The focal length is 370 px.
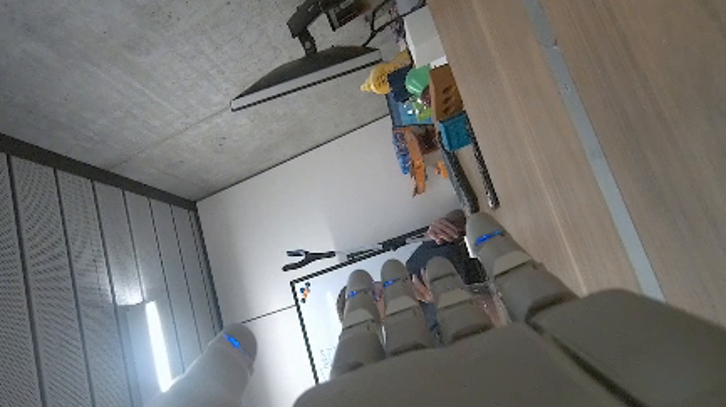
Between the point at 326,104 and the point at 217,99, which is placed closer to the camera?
the point at 217,99

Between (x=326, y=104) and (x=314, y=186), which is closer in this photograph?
(x=326, y=104)

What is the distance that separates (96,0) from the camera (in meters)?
1.102

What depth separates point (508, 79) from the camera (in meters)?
0.348

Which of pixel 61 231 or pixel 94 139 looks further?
pixel 94 139

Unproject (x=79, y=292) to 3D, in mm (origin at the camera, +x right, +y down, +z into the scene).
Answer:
(-1263, 357, 1457)

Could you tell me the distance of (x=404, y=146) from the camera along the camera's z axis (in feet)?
7.565

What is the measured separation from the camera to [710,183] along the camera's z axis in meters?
0.168

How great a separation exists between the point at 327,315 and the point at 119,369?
3.485ft

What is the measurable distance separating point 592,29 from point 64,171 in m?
2.082

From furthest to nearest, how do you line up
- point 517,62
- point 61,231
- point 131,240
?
point 131,240, point 61,231, point 517,62

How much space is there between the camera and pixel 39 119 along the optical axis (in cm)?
139.5

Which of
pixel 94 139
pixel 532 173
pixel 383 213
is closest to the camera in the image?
pixel 532 173

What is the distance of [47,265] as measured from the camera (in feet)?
4.473

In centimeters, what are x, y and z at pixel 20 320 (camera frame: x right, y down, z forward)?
(-128.1, 39.6, 118.0)

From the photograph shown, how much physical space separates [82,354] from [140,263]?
583 mm

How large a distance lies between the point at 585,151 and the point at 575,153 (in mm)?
15

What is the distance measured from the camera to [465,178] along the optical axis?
3.287ft

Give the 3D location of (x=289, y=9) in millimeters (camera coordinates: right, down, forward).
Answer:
(-285, -650, 1443)

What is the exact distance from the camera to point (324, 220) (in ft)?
8.038

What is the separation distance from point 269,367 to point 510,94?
230.5 centimetres

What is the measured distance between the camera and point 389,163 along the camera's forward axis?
8.117 feet

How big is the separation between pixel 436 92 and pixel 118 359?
5.588 feet
